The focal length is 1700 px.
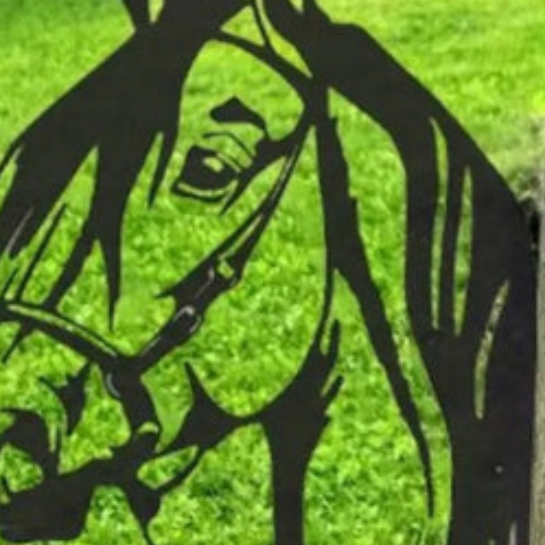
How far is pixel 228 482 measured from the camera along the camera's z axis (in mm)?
4391

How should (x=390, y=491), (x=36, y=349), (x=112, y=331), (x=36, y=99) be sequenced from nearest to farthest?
1. (x=112, y=331)
2. (x=390, y=491)
3. (x=36, y=349)
4. (x=36, y=99)

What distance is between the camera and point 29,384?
4.84m

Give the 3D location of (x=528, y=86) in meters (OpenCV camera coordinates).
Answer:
(1.21, -0.88, 7.97)

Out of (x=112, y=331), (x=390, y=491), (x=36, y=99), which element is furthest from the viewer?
(x=36, y=99)

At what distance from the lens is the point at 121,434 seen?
451 cm

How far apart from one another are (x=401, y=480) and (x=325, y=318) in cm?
247

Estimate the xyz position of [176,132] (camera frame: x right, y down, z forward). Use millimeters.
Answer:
(-98, -144, 1765)

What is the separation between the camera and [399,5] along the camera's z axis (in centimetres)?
1069

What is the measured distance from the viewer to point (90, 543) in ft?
13.5

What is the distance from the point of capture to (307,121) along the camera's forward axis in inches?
68.4

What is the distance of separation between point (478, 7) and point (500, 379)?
9.09 metres

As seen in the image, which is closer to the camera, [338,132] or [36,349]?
[338,132]

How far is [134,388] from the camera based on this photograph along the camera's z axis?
189 centimetres

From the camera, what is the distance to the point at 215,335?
16.7 feet

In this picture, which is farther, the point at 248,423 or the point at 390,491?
the point at 390,491

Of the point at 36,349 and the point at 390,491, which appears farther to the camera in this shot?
the point at 36,349

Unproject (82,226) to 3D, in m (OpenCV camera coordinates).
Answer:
(-0.20, -0.05, 1.82)

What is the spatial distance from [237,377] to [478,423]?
120 inches

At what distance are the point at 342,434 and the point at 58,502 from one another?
8.84ft

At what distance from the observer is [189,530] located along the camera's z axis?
412 centimetres

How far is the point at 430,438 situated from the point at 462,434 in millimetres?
88

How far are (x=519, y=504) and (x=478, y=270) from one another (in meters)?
0.24
